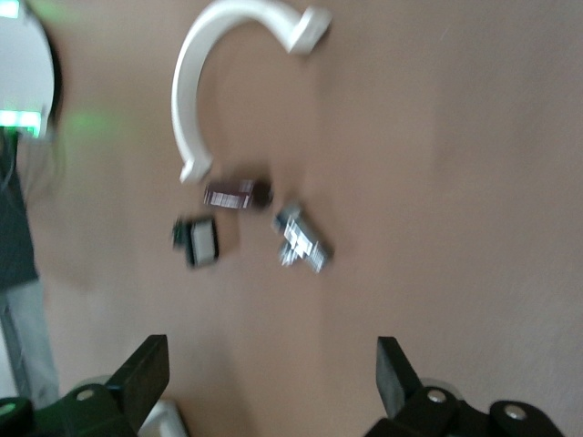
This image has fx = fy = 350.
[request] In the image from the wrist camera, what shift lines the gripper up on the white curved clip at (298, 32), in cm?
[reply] Right by 1.3 centimeters, up by 18.9 centimeters
